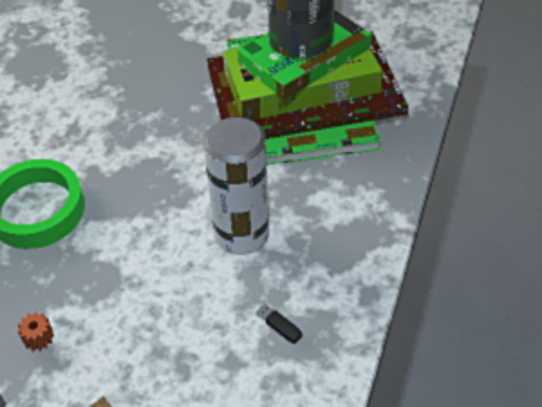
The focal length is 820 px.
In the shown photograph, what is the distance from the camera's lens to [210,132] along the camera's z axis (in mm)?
697

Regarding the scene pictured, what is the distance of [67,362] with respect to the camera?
70.8 cm

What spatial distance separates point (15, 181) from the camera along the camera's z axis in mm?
830

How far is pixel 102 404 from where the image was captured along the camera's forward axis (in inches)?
24.87

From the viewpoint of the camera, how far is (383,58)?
91.8 cm

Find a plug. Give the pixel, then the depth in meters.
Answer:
(279, 324), 0.720 meters

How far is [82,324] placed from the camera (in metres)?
0.73

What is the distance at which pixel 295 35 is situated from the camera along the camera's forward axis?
2.670 feet

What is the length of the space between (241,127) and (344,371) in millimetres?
222

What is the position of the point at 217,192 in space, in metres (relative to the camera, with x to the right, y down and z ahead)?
(-0.047, -0.010, 0.717)

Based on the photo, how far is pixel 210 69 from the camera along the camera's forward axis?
3.004 feet

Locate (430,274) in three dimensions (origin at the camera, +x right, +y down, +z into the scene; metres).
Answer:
(0.331, 0.147, 1.775)
